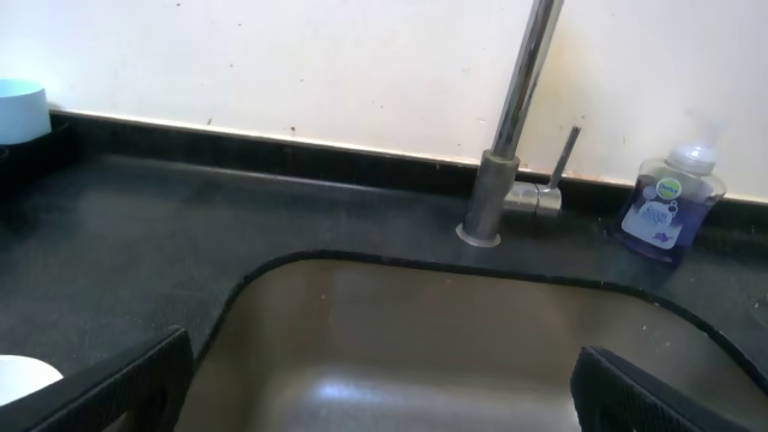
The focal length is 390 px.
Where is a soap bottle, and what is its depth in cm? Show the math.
Location: (678, 191)
Endpoints: (637, 249), (707, 141)
Apparent size = sqrt((707 - 637)^2 + (249 - 141)^2) = 129 px
True size ≈ 12.7 cm
Depth = focal length * true size / apparent size = 390 * 12.7 / 129 = 38.4 cm
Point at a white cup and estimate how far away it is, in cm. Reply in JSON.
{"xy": [25, 119], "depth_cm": 39.4}
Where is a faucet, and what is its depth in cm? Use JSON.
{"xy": [499, 193], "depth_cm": 37.4}
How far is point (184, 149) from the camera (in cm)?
46.0
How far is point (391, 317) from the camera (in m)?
0.40
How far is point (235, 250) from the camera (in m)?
0.35
